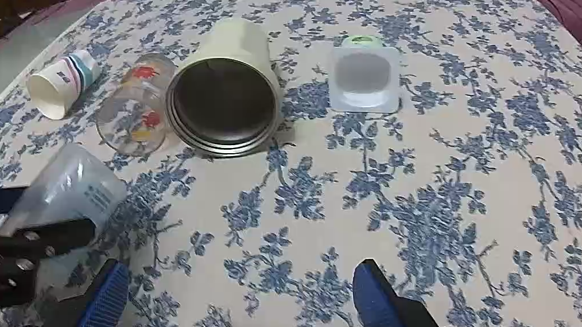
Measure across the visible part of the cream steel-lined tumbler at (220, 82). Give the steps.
Physical size ≈ 9.0 cm
Endpoints: (189, 55), (276, 130)
Size in the image = √((276 - 189)² + (130 - 55)²) = 115 px
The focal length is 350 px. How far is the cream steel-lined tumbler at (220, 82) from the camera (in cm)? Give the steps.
Depth = focal length × physical size / size in the image = 350 × 9.0 / 115 = 27.4 cm
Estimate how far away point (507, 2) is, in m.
0.428
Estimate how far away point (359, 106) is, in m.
0.302
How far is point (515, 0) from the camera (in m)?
0.429
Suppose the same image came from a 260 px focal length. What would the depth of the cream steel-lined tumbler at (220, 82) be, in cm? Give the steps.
Depth = focal length × physical size / size in the image = 260 × 9.0 / 115 = 20.3 cm
